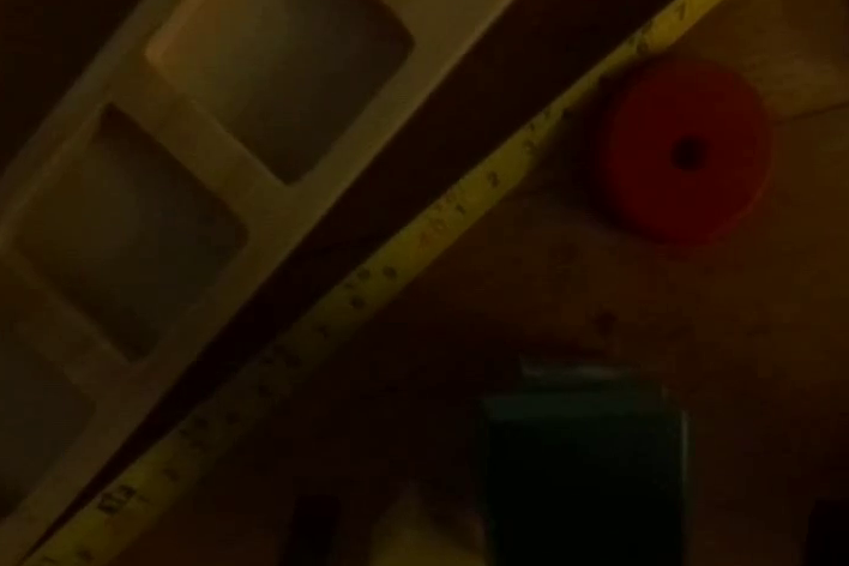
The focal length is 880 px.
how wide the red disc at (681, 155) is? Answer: Around 3.6 cm.
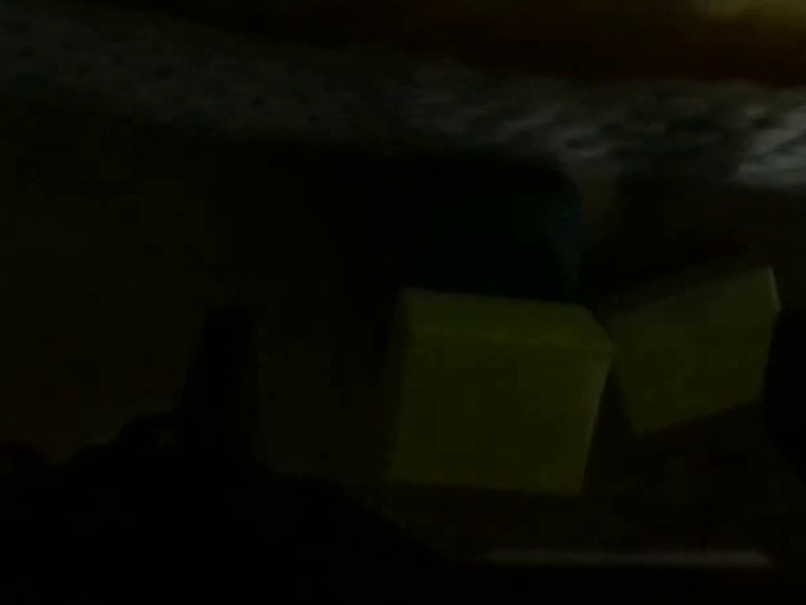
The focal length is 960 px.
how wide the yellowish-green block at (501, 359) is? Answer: Around 3.2 cm.
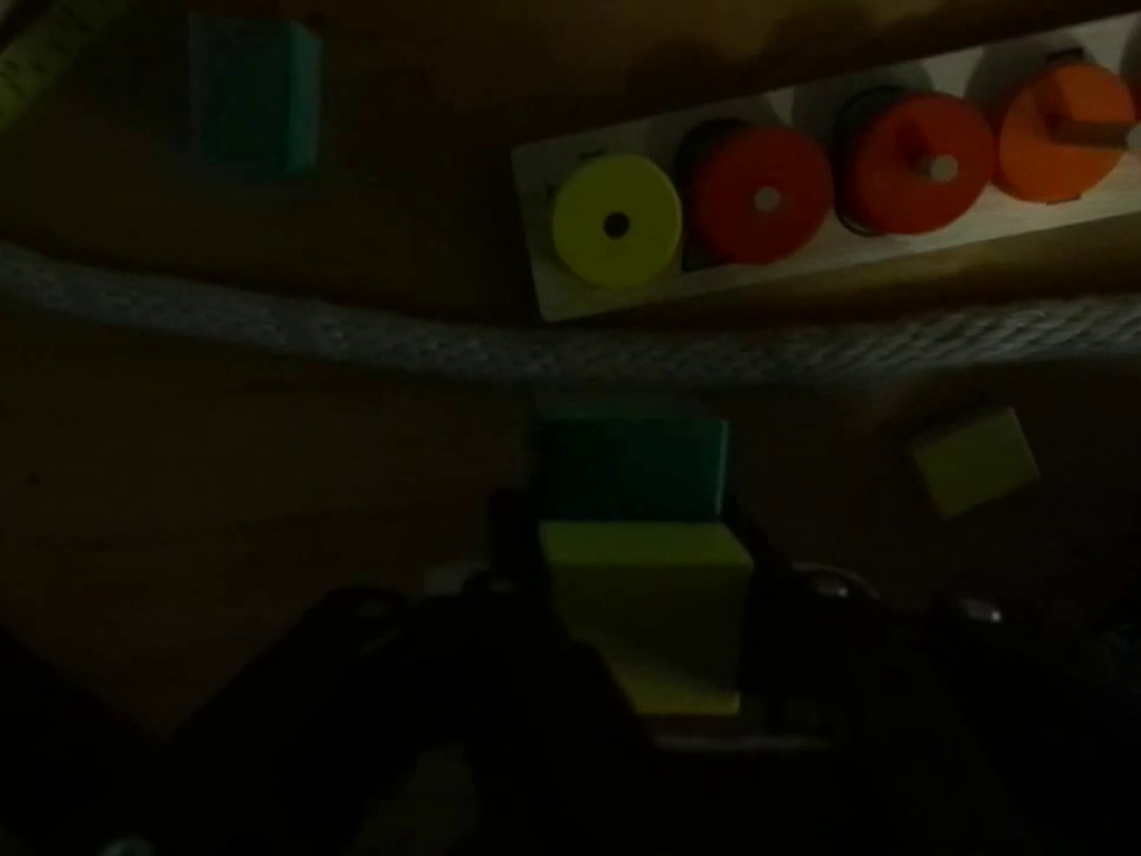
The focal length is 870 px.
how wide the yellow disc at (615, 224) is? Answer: Around 3.6 cm.
